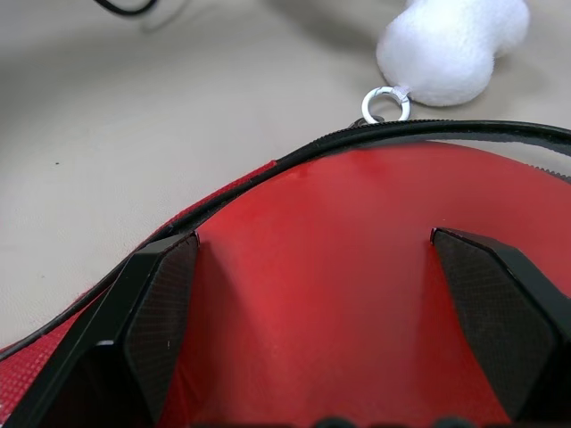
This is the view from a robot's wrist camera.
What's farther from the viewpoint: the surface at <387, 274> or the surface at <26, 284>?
the surface at <26, 284>
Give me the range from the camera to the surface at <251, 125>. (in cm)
about 15.1 cm
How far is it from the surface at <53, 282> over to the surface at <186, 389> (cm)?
about 6.8 cm
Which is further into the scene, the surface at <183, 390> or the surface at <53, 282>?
the surface at <53, 282>
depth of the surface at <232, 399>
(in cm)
about 8.2 cm
